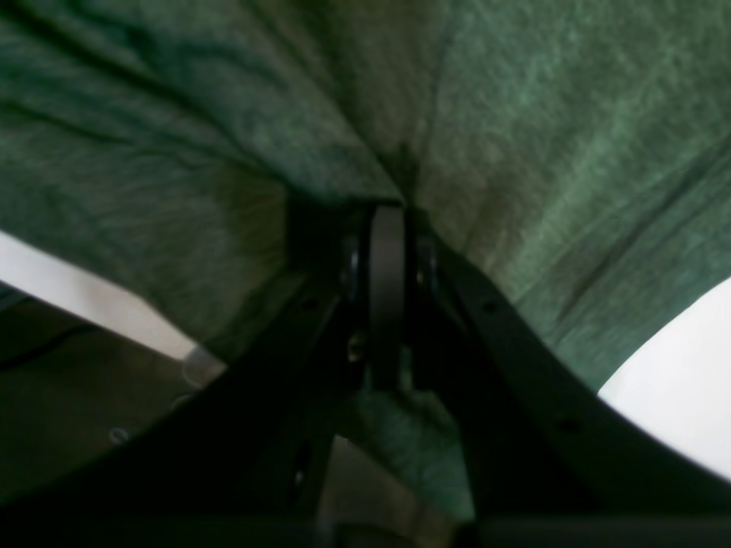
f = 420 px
**Q: distance between the spot at (x=158, y=210) and the spot at (x=601, y=418)? Measure in inches. No need to be exact. Answer in a sentence.**
That's roughly 4 inches.

**What is the depth value of the spot at (x=172, y=86)? Measure in inches. No need to be exact. Answer in a sentence.**
The spot at (x=172, y=86) sits about 4 inches away.

**Is it the spot at (x=158, y=210) or the spot at (x=585, y=38) that's farther from the camera? Answer in a sentence.**
The spot at (x=158, y=210) is further away.

**Can you see whether the spot at (x=601, y=418) or the spot at (x=256, y=90) is farther from the camera? Tell me briefly.**
Looks like the spot at (x=256, y=90).

**Please tell me the depth of the spot at (x=184, y=218) as seen from the camera. Measure in inches. No need to be exact. Tell me briefly.**
About 5 inches.

**Compute the depth of the spot at (x=538, y=318) in camera coordinates. Measure in inches. No need to be exact. Tell me briefly.**
Looks like 5 inches.

